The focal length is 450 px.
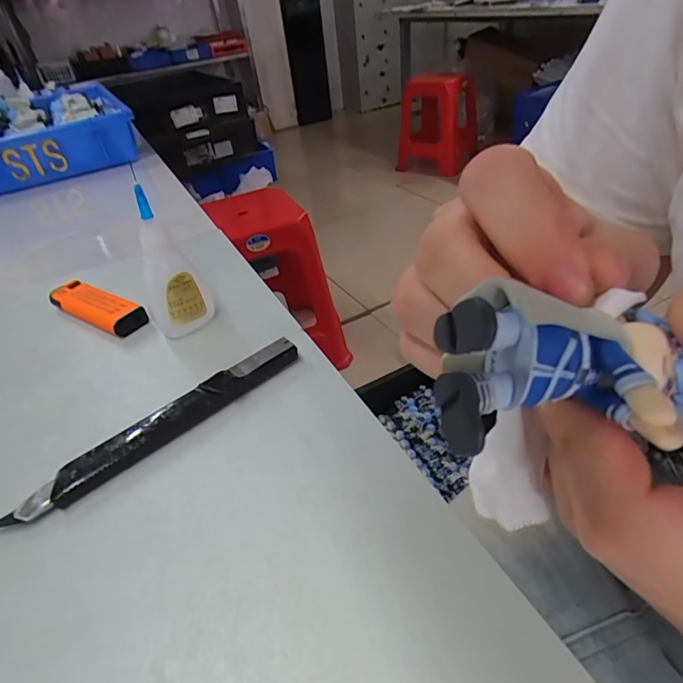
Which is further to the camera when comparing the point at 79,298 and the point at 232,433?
the point at 79,298

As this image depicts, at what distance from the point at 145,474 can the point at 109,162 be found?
0.516 metres

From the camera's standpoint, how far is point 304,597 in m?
0.148

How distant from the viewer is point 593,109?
0.255 meters

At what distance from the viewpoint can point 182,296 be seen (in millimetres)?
260

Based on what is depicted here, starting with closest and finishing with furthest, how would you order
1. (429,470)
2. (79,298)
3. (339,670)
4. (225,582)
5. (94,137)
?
(339,670)
(225,582)
(79,298)
(94,137)
(429,470)

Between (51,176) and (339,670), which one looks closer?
(339,670)

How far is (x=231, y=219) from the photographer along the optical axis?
3.793ft

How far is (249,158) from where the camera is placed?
1.470 meters

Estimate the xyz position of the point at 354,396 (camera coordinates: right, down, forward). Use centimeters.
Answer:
(0.6, 2.6, 21.7)

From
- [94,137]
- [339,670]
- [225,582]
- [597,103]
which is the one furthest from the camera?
[94,137]

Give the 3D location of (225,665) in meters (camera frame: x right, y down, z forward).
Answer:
(-0.035, 0.097, 0.136)

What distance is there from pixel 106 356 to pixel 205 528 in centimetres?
14.1

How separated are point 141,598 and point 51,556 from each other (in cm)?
4.3

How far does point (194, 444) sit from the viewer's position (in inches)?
8.03

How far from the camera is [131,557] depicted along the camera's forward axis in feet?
0.544

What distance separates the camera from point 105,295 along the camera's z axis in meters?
0.296

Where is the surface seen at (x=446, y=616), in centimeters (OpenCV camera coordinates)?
(3.2, 8.4, 13.9)

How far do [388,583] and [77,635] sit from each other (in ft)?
0.334

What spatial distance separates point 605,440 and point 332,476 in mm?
111

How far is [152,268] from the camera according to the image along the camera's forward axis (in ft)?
0.818

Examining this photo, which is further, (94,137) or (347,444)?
(94,137)

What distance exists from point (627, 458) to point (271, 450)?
0.141 meters
